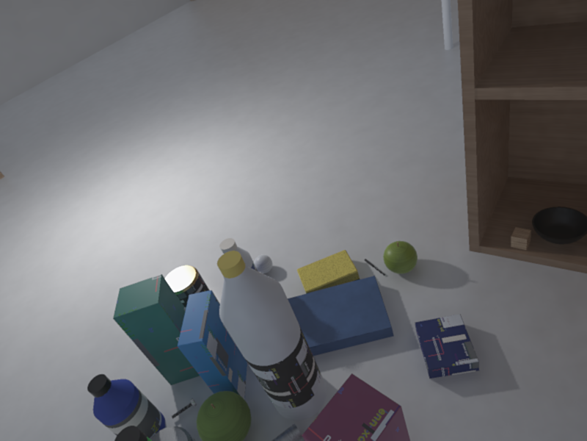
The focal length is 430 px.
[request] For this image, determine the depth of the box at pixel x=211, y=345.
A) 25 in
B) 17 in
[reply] A
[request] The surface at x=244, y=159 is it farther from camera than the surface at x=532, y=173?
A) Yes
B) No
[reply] A
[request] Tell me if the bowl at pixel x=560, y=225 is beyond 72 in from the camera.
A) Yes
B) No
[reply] B
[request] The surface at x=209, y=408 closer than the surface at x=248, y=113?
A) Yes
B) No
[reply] A
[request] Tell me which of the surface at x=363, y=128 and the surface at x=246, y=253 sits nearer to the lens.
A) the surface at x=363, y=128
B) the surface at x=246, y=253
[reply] B
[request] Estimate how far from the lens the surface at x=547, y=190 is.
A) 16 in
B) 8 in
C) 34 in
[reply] C
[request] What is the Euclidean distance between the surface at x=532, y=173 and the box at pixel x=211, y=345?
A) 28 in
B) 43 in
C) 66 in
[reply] A
